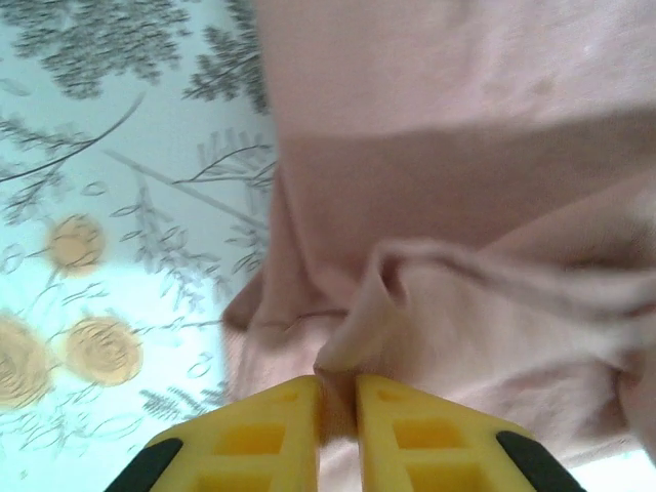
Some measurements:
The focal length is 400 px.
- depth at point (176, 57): 12.1 centimeters.
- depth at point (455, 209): 11.6 centimeters.
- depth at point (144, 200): 13.0 centimeters.
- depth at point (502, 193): 11.4 centimeters.
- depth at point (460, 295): 11.0 centimeters.
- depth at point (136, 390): 14.4 centimeters.
